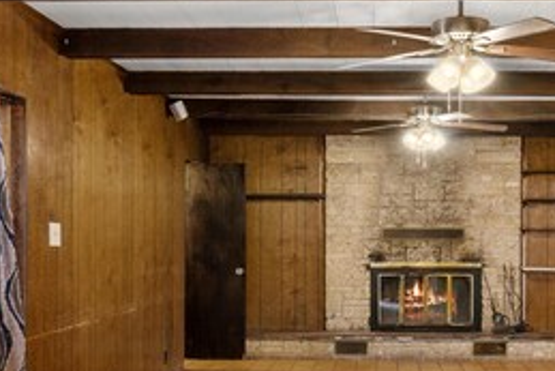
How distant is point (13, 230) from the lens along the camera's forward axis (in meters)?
4.44

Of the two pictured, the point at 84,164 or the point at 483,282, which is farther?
the point at 483,282

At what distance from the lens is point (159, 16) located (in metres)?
4.99

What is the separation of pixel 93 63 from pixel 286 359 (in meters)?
4.29

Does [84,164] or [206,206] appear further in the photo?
[206,206]

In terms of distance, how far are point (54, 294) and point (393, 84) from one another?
3.21 m

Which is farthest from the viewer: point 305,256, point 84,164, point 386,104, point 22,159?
point 305,256

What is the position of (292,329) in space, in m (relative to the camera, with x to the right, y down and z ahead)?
(0.20, 1.81, 9.43)

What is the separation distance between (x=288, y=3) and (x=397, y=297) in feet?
17.8

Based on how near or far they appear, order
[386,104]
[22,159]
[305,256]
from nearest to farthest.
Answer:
[22,159] < [386,104] < [305,256]

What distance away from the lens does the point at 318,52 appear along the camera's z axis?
16.7 ft

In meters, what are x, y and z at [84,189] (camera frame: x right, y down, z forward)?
(-1.35, 0.05, 5.58)

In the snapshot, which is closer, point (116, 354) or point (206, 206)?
point (116, 354)

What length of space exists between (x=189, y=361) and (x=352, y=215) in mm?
2665

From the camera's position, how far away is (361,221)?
9439 mm

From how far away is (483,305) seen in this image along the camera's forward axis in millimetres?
9114

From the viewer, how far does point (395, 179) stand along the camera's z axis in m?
9.45

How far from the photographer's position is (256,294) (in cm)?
962

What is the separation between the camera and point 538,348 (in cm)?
850

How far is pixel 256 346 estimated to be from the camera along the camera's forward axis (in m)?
8.94

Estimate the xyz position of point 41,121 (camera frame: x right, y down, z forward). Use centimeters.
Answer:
(-144, -38, 497)

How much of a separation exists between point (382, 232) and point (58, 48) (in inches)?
202

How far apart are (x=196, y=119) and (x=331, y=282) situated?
256 centimetres
